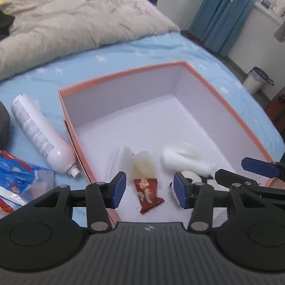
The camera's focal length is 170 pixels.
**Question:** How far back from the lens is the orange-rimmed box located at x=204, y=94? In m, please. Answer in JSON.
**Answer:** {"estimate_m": 0.373}

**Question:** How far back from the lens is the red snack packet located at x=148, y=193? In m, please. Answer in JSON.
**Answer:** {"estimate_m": 0.290}

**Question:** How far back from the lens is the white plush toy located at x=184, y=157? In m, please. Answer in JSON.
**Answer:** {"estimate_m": 0.307}

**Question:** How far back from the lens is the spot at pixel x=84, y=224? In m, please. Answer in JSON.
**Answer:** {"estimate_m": 0.267}

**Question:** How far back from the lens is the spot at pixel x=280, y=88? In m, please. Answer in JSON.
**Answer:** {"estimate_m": 1.437}

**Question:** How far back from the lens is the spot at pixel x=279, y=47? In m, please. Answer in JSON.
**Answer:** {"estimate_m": 1.200}

